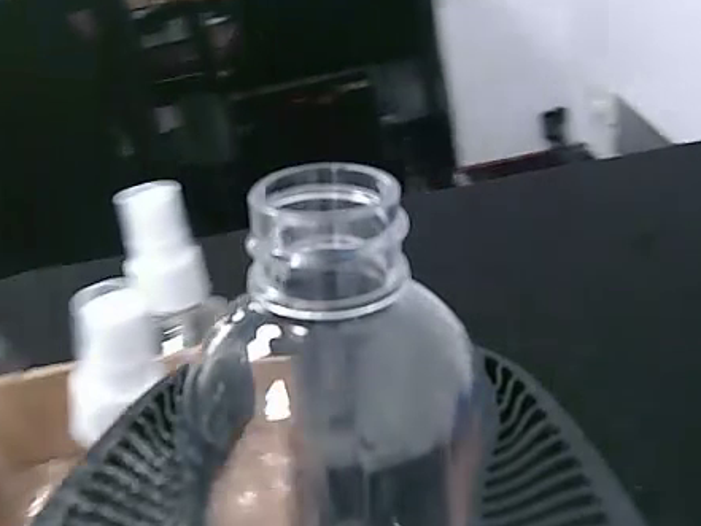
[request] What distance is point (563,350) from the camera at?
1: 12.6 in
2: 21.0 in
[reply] 1
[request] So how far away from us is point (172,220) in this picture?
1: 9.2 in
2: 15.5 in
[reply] 1
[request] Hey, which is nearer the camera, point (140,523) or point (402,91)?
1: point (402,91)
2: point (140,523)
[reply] 2
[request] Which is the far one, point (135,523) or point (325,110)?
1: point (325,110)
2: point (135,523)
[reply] 1
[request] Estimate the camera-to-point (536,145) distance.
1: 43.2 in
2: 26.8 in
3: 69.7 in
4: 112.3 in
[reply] 3
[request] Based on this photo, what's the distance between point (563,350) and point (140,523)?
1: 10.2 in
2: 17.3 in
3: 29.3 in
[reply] 1
